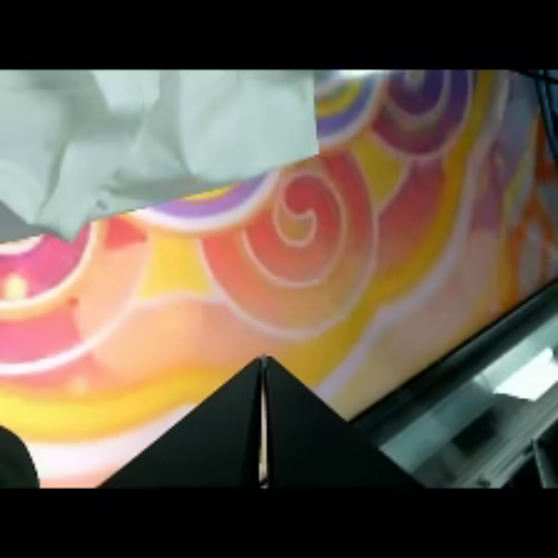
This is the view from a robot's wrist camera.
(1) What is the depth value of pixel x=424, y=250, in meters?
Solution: 0.632m
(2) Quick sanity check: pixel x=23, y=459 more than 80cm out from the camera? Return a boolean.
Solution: false
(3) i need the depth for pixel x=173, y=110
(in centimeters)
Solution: 43.4cm
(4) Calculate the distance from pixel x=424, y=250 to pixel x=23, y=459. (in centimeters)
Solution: 43.6cm
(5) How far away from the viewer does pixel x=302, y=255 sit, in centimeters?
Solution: 53.9cm
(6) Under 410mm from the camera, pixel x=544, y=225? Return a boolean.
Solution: false
